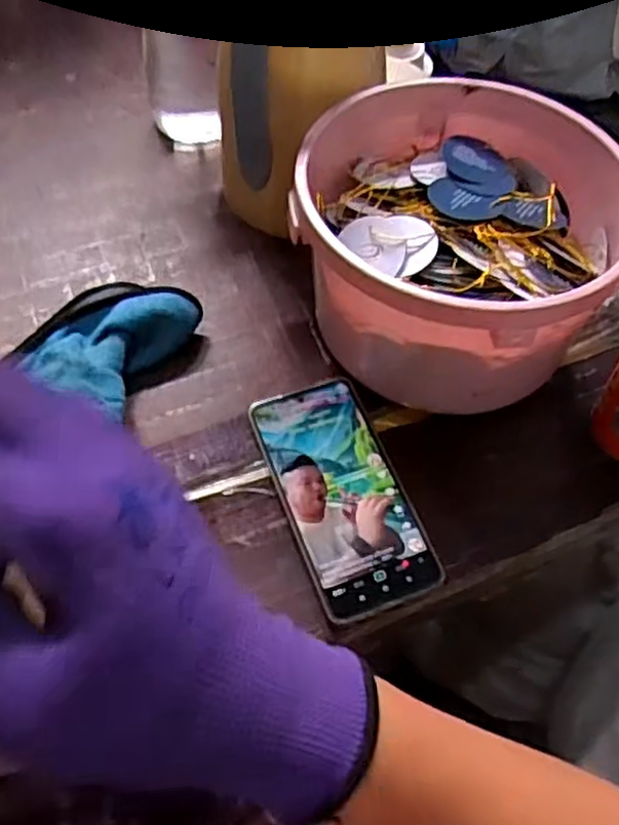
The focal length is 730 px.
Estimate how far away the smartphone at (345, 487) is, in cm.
47.8
